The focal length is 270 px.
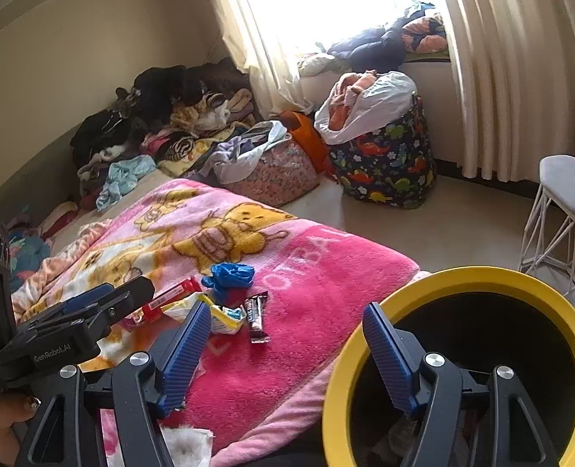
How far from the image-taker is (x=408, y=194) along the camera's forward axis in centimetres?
112.1

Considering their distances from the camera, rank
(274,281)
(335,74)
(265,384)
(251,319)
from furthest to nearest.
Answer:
(335,74) → (274,281) → (251,319) → (265,384)

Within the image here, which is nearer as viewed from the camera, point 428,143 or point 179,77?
point 428,143

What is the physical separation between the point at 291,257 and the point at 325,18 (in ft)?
6.369

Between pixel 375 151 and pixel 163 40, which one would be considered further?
pixel 163 40

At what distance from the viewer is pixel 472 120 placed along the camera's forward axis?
2.744 ft

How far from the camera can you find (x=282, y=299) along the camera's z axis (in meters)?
0.316

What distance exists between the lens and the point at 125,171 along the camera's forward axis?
1315 mm

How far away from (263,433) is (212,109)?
179.9 centimetres

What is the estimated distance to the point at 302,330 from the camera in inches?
10.81

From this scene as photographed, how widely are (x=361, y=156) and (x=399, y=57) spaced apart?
0.597 metres

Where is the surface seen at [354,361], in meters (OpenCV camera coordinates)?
(0.058, 0.109, 0.203)

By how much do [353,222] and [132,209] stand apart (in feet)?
3.142

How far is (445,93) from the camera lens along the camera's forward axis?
0.968 metres

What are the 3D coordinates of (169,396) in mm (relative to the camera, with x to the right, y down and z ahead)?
(-39, 54, 69)

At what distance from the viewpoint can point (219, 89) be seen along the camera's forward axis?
5.313 feet

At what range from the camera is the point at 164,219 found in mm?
628

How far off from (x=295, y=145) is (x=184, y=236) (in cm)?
118.2

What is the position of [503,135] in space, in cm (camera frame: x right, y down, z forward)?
(91.2, -42.3, 78.5)

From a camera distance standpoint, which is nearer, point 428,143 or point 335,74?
point 428,143

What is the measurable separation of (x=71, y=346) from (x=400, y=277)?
1.105 ft

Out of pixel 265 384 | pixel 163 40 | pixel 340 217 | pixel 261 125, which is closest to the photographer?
pixel 265 384

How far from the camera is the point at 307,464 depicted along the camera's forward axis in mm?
165
